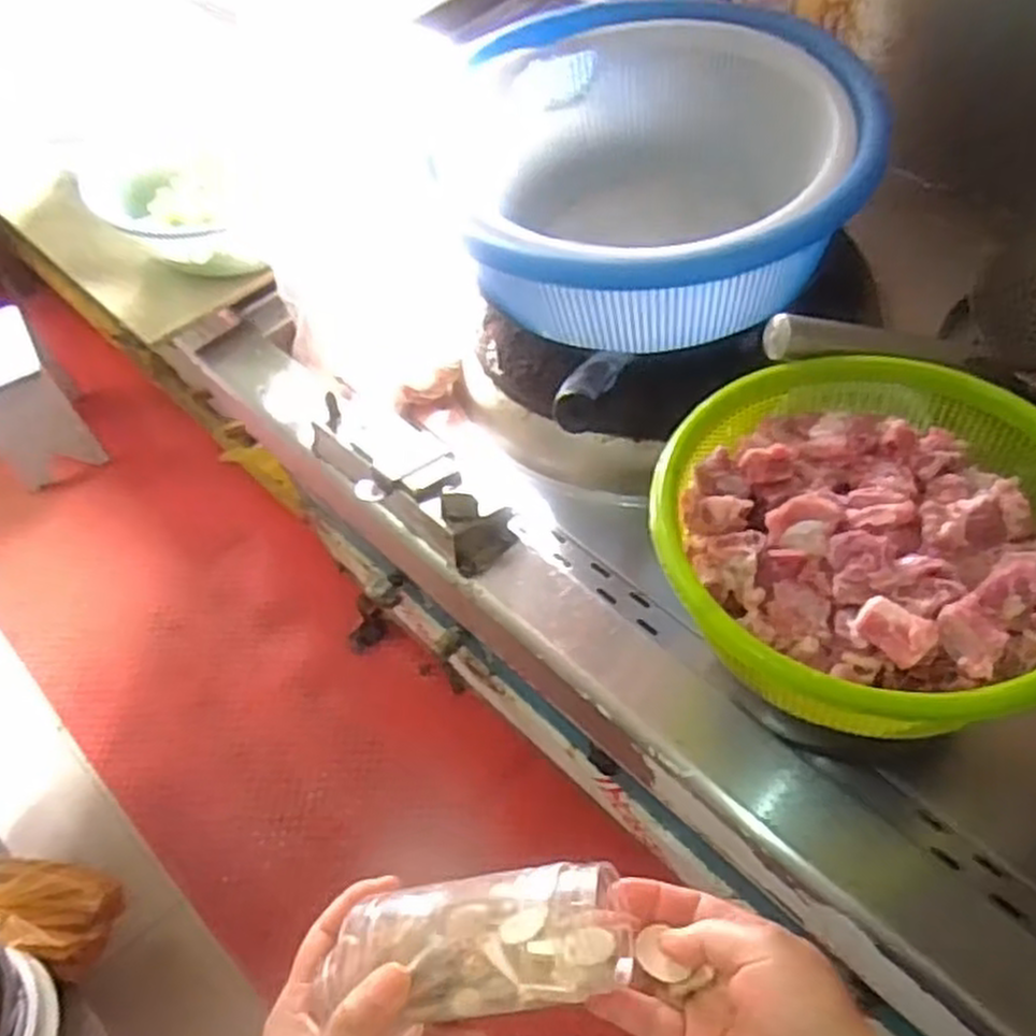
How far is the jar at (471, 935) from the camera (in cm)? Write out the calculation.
Edge pixels: (315, 983), (631, 936)
True size ≈ 13.6 cm
Size in pixels = √((631 − 315)² + (983 − 936)²) = 319 px
Focal length ≈ 860 px
Distance = focal length × true size / size in pixels = 860 × 13.6 / 319 = 36.7 cm
